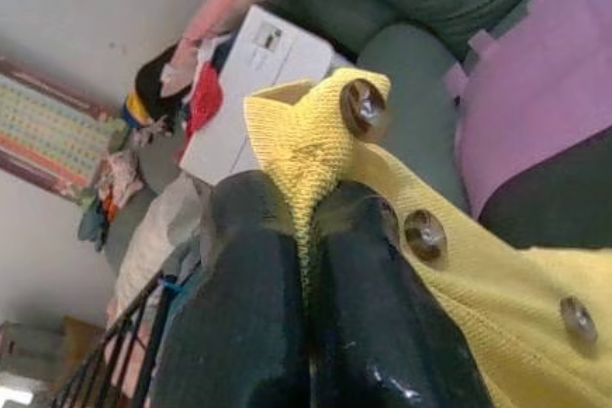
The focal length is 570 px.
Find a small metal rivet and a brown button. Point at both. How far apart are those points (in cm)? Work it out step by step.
Small metal rivet: at (576, 314), depth ≈ 12.5 cm
Brown button: at (425, 235), depth ≈ 10.8 cm
Gap across the image ≈ 4.3 cm
Depth gap = 12.5 - 10.8 = 1.7 cm
Straight-line distance = sqrt(gap across the image^2 + depth gap^2) = sqrt(4.3^2 + 1.7^2) = 4.6 cm
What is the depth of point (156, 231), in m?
1.34
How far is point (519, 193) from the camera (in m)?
0.83
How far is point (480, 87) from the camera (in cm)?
99.8
